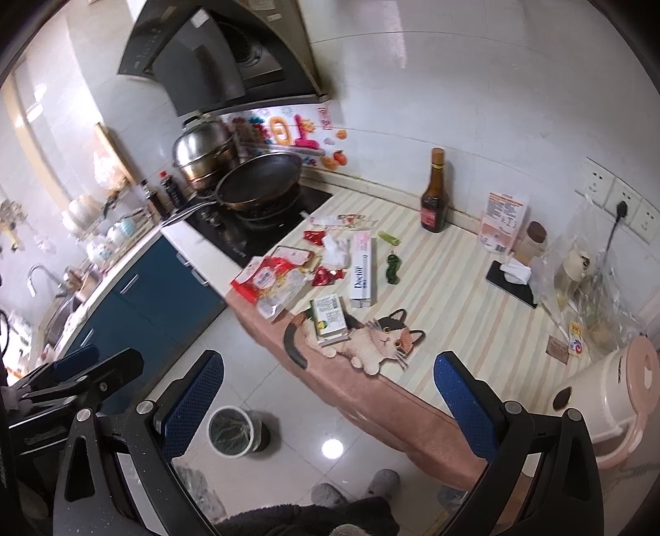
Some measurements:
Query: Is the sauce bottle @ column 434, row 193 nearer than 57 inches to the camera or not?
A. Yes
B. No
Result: A
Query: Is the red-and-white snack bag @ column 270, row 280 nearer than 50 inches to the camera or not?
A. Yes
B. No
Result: A
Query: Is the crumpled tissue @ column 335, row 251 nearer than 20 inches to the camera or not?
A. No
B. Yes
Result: A
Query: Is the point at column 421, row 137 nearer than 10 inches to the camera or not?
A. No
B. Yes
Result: A
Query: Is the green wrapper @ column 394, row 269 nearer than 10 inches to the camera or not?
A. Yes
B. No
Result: B
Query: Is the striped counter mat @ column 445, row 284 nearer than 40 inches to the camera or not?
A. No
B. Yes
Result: B
